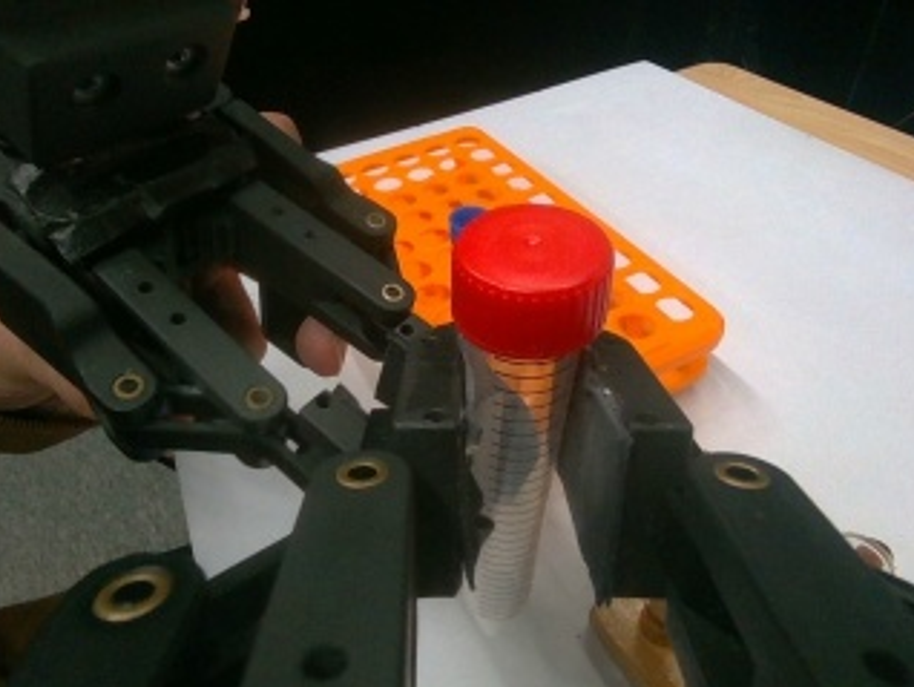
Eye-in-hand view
Prompt: Suppose the fingers open to 3 cm. Is the red cap at (533, 265) narrow enough to slip between them? (yes/no)
Response: Yes

Prompt: Is the red cap at (533, 265) a place that the orange rack at (452, 171) reaches by moving closer to the camera or farther from the camera?
Response: Closer

